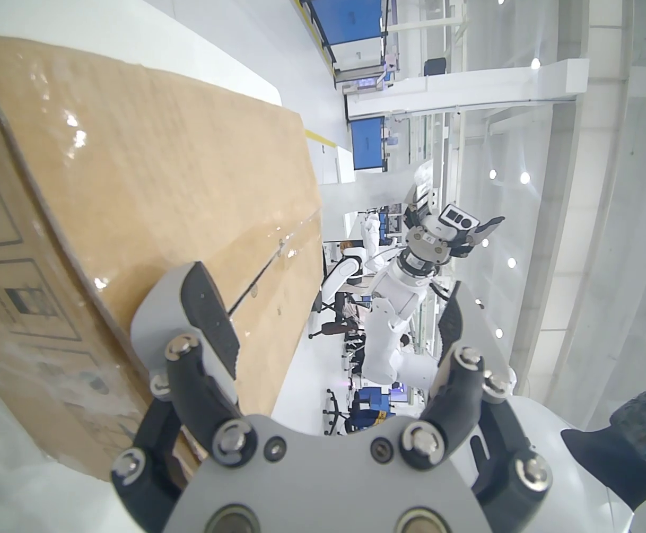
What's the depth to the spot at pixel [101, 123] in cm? 8.4 centimetres
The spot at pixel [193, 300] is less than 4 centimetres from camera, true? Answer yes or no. No
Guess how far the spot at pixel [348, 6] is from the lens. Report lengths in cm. 301.6 centimetres
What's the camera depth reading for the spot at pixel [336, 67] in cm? 456.8 centimetres
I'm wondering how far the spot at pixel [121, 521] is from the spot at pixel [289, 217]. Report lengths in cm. 34.0 centimetres
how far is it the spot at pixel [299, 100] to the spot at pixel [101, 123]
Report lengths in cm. 347.1 centimetres
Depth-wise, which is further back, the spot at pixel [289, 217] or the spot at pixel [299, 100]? The spot at pixel [299, 100]
